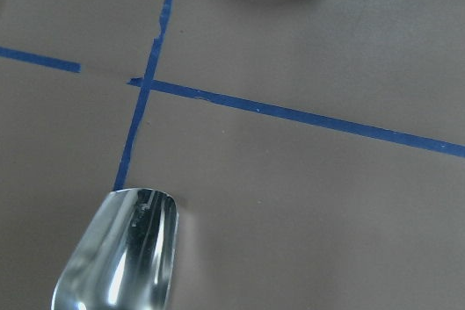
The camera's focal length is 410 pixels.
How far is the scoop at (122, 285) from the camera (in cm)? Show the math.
Physical size: about 9.4 cm
Endpoints: (61, 275), (167, 293)
Apparent size = sqrt((167 - 61)^2 + (293 - 275)^2) = 108 px
Distance = focal length * physical size / apparent size = 410 * 9.4 / 108 = 35.7 cm
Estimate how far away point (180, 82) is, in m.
0.394
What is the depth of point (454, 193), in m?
0.357
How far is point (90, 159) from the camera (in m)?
0.398
